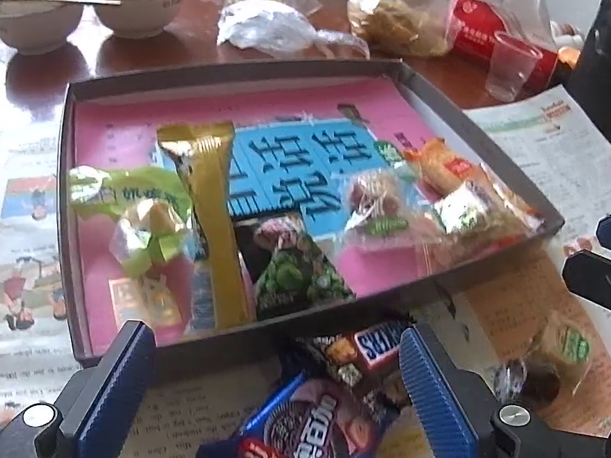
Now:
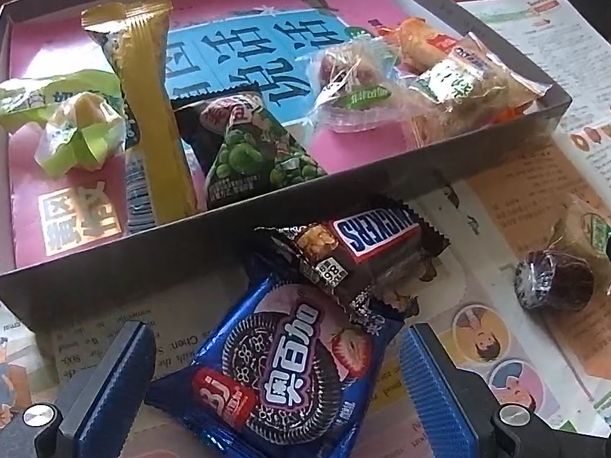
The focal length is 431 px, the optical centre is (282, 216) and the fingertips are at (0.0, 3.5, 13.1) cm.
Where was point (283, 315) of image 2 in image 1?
[311, 402]
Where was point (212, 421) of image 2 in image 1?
out of view
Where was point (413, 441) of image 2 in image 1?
out of view
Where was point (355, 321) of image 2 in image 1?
[364, 411]
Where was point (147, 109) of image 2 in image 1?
[215, 232]
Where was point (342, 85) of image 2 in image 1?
[369, 213]
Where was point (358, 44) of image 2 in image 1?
[385, 172]
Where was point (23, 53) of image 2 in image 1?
[86, 135]
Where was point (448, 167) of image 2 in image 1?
[450, 282]
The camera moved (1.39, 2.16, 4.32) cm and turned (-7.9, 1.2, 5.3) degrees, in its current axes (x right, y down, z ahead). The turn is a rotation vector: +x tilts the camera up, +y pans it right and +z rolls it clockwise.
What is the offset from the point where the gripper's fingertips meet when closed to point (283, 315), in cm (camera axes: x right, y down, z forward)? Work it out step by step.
In image 1: (311, 402)
Lens distortion: too large to triangulate
Estimated depth ≈ 13.1 cm
Right of the camera = (x − centre x) × depth ÷ focal length = (283 − 282) × 13.1 ÷ 431 = 0.0 cm
Down from the camera = (y − centre y) × depth ÷ focal length = (315 − 216) × 13.1 ÷ 431 = 3.0 cm
From the fingertips = (right, down, depth) − fingertips = (0.0, 3.0, 13.1) − (0.0, 3.5, 13.1) = (0.0, -0.5, 0.0) cm
Would the fingertips close on that exact spot? yes
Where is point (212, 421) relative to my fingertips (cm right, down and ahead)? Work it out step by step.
In image 1: out of view, so can't triangulate
Estimated depth ≈ 11.6 cm
Right of the camera ≈ -2.1 cm
Down from the camera ≈ 6.1 cm
From the fingertips = (right, down, depth) − fingertips = (-2.1, 6.1, 11.6) − (0.0, 3.5, 13.1) = (-2.1, 2.6, -1.5) cm
Would the fingertips close on that exact spot? no
